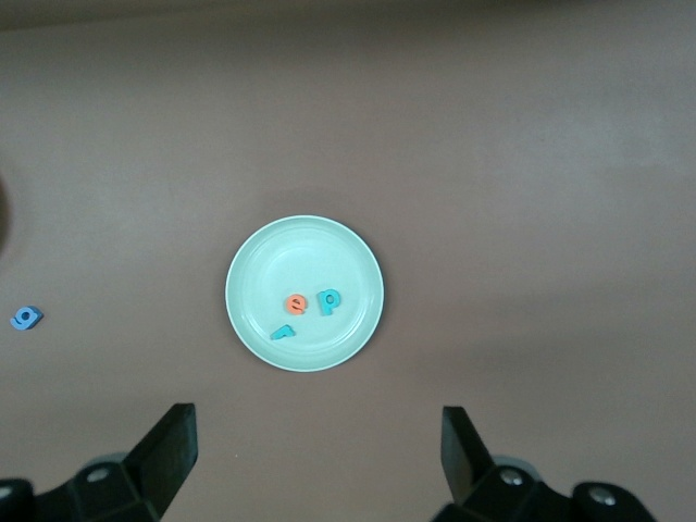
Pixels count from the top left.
Q: From the camera, how far is point (181, 319)? Answer in inches.
A: 21.8
Q: How far from the camera would you say point (3, 373) is? Answer in inches.
A: 21.8
Q: Could you work out the distance between point (559, 421) and point (670, 504)? Answer in inches.
A: 7.9
Q: Find the real distance, not the image one, between point (440, 390) and point (181, 319). Answer in inches.
A: 14.2
